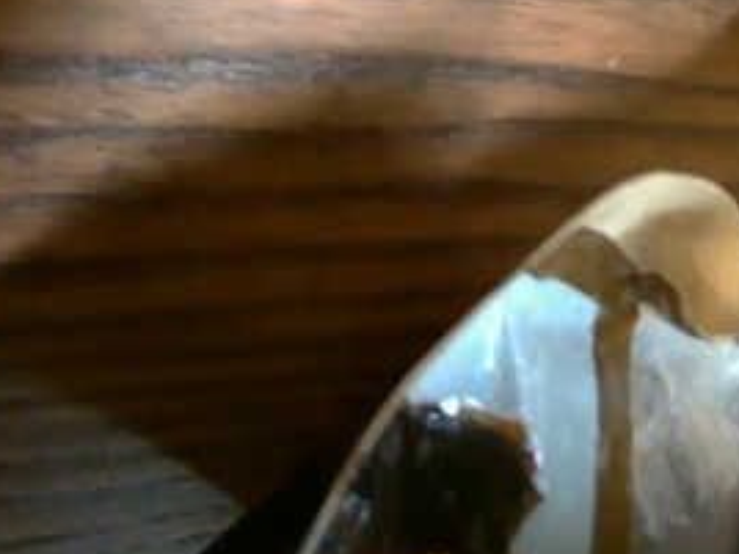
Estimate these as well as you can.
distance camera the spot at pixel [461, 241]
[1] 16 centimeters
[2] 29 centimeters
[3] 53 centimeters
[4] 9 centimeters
[4] 9 centimeters

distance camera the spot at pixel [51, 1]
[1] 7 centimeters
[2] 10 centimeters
[1] 7 centimeters

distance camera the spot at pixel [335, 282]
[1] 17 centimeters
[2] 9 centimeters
[2] 9 centimeters

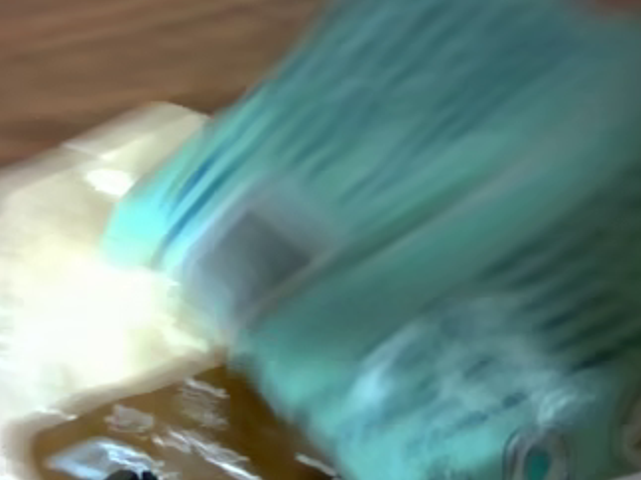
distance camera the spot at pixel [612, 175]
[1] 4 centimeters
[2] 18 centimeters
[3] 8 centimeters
[3] 8 centimeters

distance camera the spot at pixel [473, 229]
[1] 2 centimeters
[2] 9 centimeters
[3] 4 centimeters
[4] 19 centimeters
[2] 9 centimeters

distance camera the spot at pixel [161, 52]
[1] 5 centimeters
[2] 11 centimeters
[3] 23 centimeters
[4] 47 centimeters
[2] 11 centimeters

